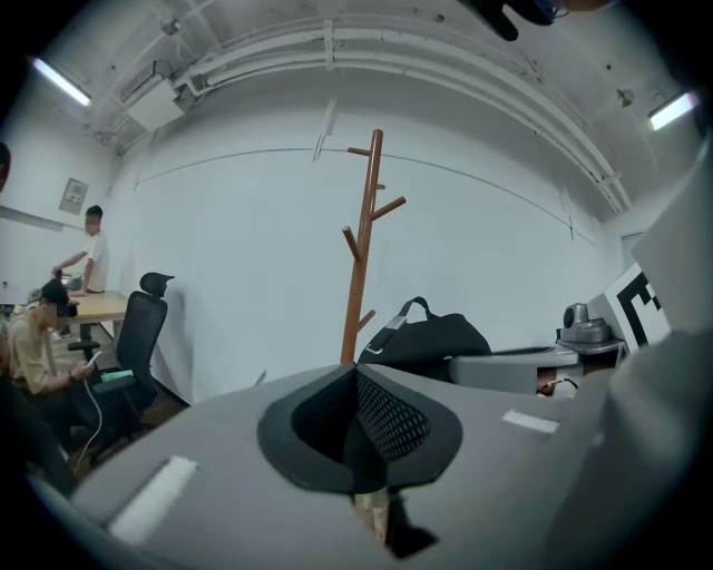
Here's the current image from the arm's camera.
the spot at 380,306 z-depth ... 90 centimetres
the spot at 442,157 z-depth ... 95 centimetres
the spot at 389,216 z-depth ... 93 centimetres
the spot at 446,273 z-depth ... 92 centimetres
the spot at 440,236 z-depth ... 92 centimetres
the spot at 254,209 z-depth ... 93 centimetres
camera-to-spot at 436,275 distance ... 91 centimetres
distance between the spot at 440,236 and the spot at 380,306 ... 55 centimetres
